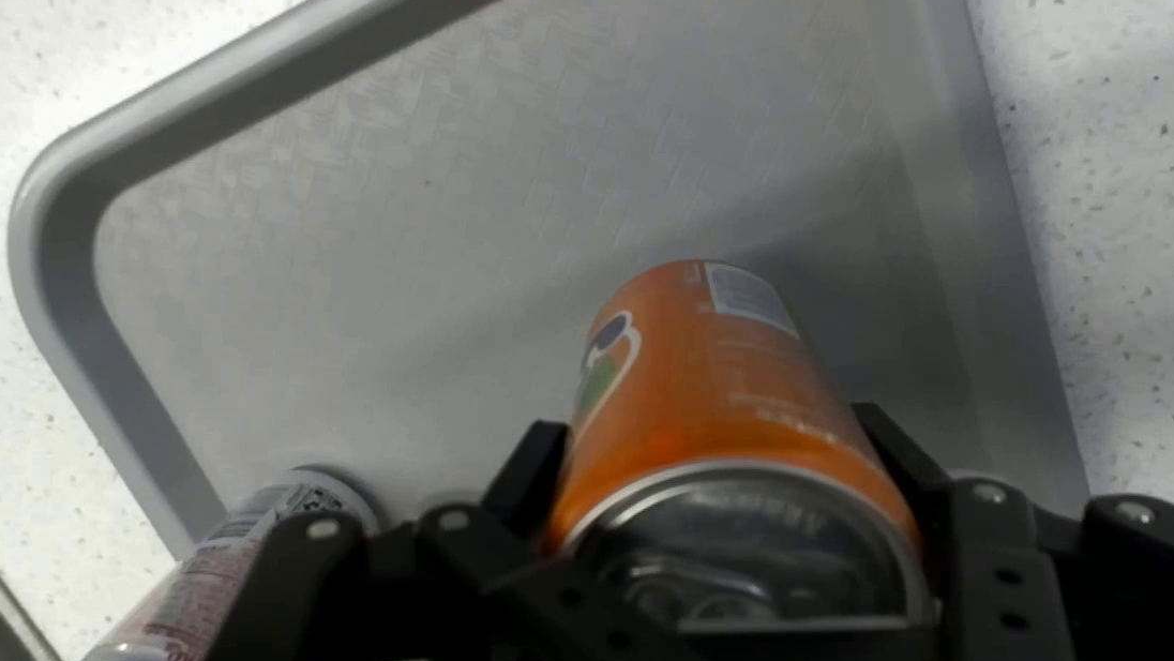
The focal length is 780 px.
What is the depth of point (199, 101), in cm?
23.4
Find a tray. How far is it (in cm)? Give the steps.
Pixel: (329, 238)
Edges: (14, 282), (1022, 233)
Size in pixels = √((1022 − 14)² + (282 − 233)²) = 1009 px
Actual size ≈ 31.5 cm
Depth = focal length × actual size / size in pixels = 780 × 31.5 / 1009 = 24.4 cm
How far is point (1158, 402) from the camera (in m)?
0.239
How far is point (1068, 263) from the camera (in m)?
0.229
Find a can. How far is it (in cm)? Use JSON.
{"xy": [730, 511], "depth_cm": 11.6}
